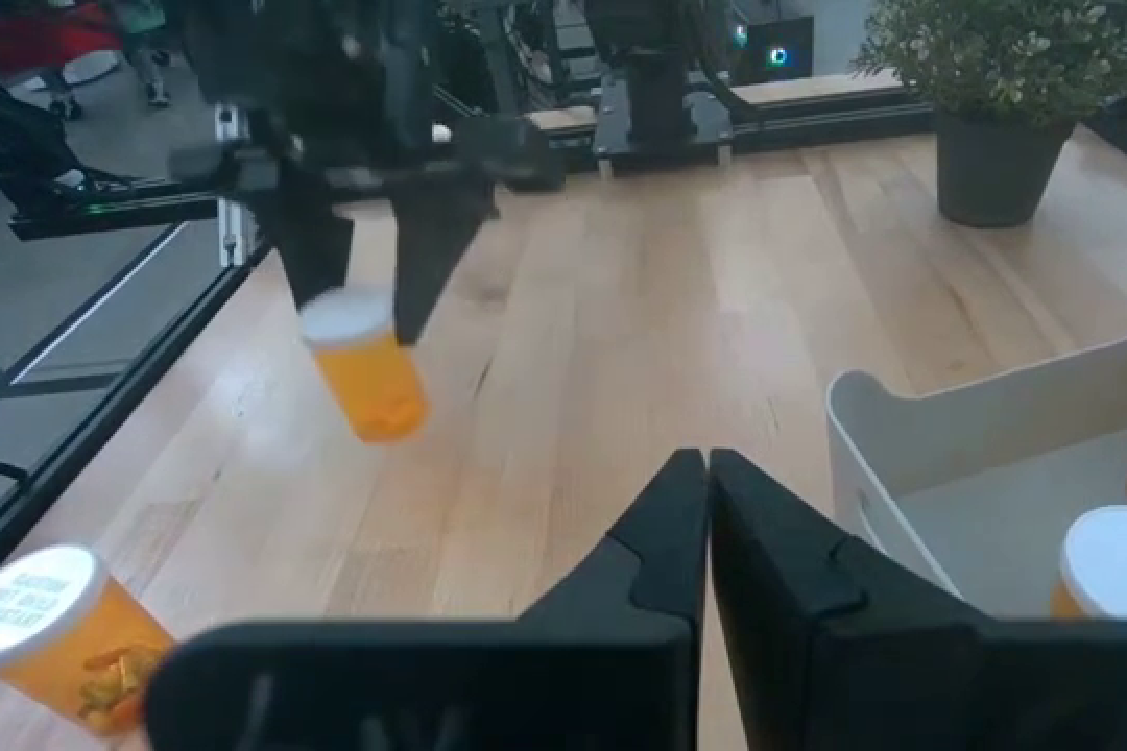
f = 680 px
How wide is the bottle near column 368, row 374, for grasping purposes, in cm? 3.7
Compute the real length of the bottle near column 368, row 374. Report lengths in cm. 7.9
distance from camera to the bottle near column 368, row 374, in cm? 31.3
